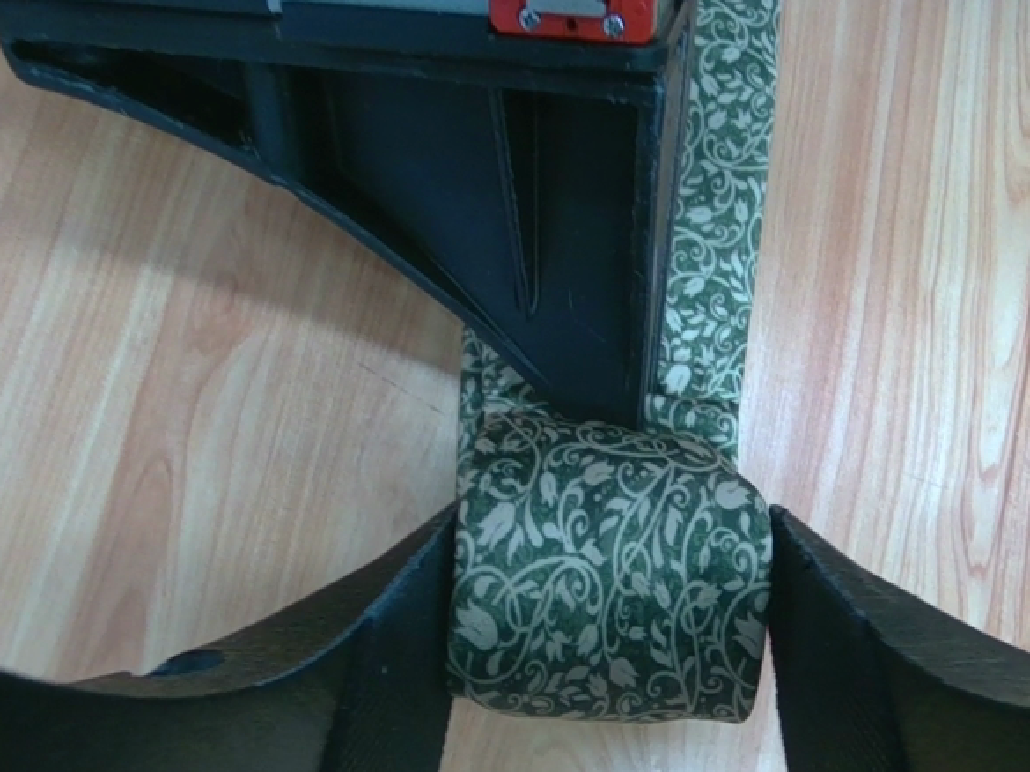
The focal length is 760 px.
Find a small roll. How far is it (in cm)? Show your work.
Pixel: (613, 536)
Endpoints: (456, 558), (767, 579)
Size in pixels = sqrt((767 - 456)**2 + (579 - 558)**2) = 312 px
True size ~ 4.9 cm
Distance = focal length * true size / size in pixels = 760 * 4.9 / 312 = 11.9 cm
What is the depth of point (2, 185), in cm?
15.8
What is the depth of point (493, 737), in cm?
16.4
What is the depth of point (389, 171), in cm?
12.8
